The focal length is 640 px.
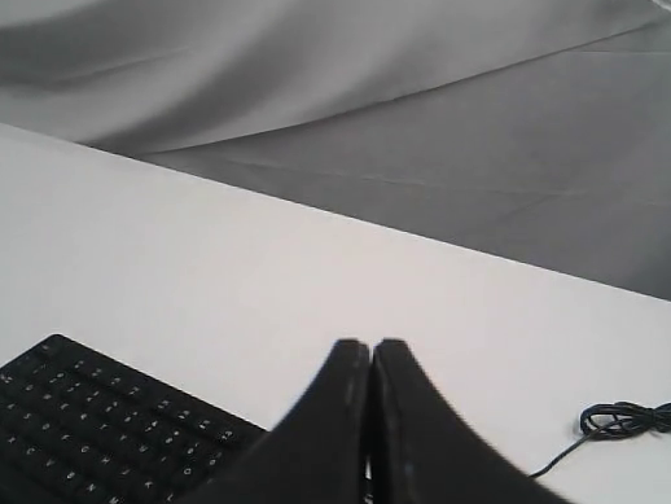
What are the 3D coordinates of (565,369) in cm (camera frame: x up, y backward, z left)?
(-10.1, -54.5, -19.7)

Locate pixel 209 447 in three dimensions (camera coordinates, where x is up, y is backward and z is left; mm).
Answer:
(-130, -434, 84)

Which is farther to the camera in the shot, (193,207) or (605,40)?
(605,40)

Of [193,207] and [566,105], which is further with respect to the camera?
[566,105]

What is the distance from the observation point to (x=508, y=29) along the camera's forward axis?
997 mm

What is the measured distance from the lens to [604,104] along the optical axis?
988 millimetres

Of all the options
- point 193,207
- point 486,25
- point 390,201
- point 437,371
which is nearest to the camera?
point 437,371

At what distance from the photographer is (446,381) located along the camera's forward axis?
0.53 m

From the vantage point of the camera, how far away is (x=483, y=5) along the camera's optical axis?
0.99 meters

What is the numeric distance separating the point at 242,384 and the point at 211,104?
2.921 ft

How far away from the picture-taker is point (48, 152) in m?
0.95

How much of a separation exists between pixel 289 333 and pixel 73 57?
41.52 inches

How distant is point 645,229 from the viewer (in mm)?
1043

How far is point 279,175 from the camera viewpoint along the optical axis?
1.33 m

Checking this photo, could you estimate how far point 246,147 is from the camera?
1327mm

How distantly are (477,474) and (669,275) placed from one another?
3.688 ft

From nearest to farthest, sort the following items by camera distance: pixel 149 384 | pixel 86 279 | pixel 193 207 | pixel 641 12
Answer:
pixel 149 384 < pixel 86 279 < pixel 193 207 < pixel 641 12

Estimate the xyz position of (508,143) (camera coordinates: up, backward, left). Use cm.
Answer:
(18.8, -108.7, -29.8)

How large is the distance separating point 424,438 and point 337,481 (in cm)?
1.6

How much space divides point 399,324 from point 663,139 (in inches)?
24.87

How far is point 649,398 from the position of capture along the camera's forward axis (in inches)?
20.28

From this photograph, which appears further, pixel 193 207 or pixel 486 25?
pixel 486 25

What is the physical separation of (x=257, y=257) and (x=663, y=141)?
0.68 meters
